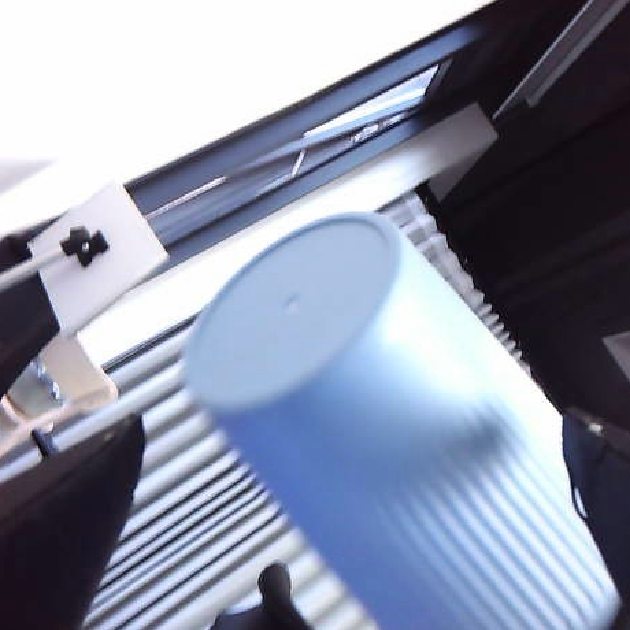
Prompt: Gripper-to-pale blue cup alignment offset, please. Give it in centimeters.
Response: right by 0.4 cm, up by 0.0 cm

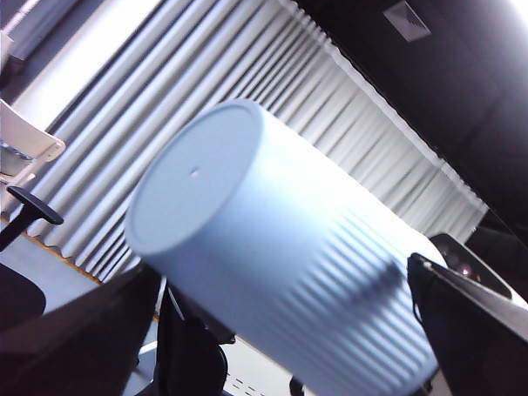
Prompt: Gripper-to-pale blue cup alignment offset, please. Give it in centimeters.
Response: left by 0.7 cm, up by 1.5 cm

